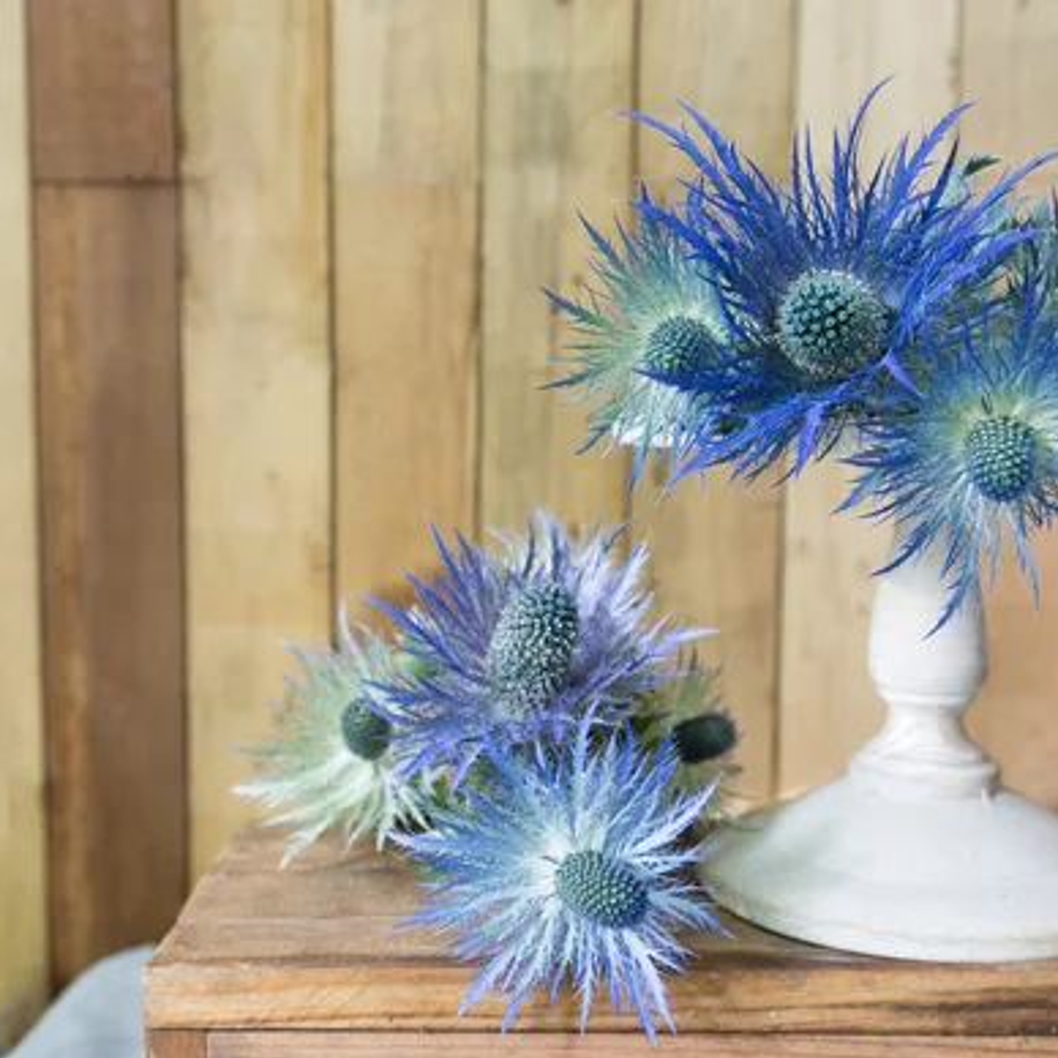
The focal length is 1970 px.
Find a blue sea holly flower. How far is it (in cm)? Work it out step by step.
Position in the image: (830, 279)
Endpoints: (680, 473), (961, 110)
Span in the image = sqrt((961 - 680)**2 + (473 - 110)**2) = 459 px
True span ~ 10.6 cm
Distance from the camera = focal length * true span / span in the image = 1970 * 10.6 / 459 = 45.5 cm
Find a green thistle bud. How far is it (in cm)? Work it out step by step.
Position in the image: (533, 647)
Endpoints: (516, 710), (552, 584)
Span in the image = sqrt((552 - 516)**2 + (710 - 584)**2) = 131 px
True span ~ 3.2 cm
Distance from the camera = focal length * true span / span in the image = 1970 * 3.2 / 131 = 48.1 cm
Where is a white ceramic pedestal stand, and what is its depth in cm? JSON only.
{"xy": [942, 808], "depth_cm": 49.4}
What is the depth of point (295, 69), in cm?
74.0
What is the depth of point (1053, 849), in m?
0.49
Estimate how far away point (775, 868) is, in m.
0.50
